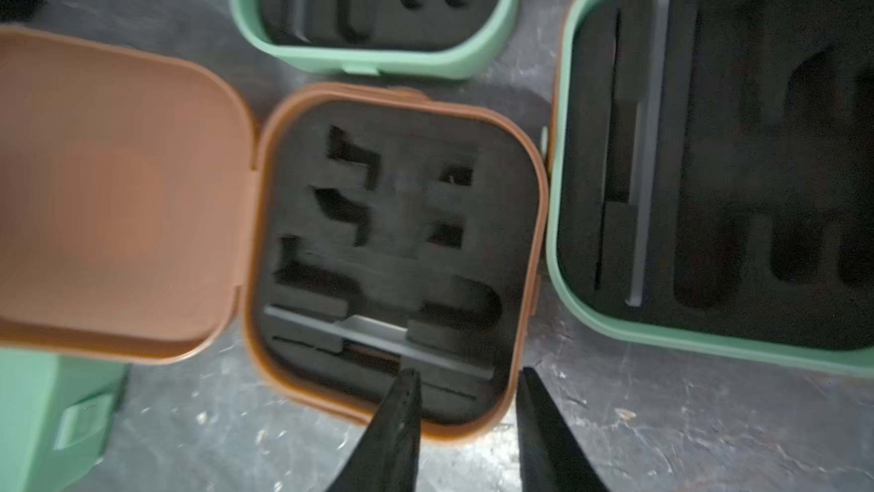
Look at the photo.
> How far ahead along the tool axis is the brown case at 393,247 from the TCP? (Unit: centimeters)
4.1 cm.
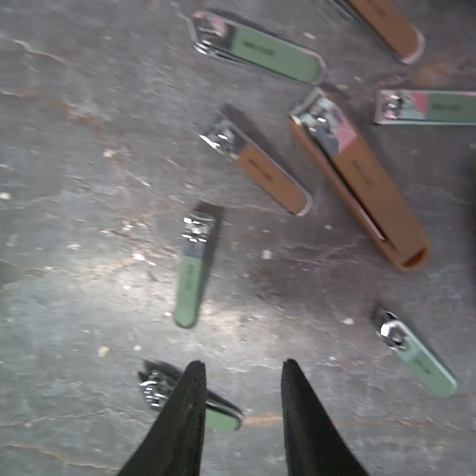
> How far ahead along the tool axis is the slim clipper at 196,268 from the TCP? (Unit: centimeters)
5.0 cm.
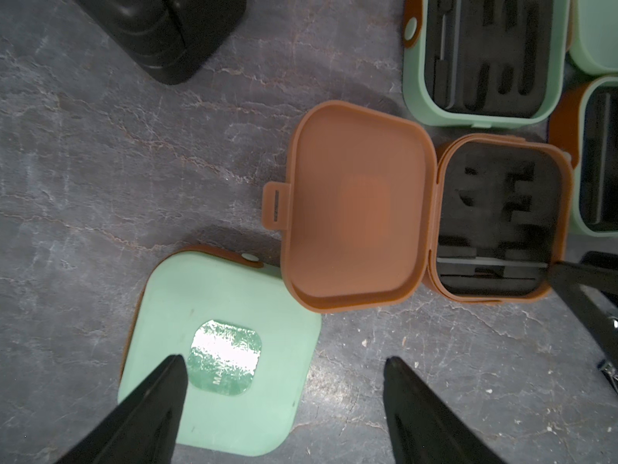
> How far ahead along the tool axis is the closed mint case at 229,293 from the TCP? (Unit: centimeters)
5.5 cm.
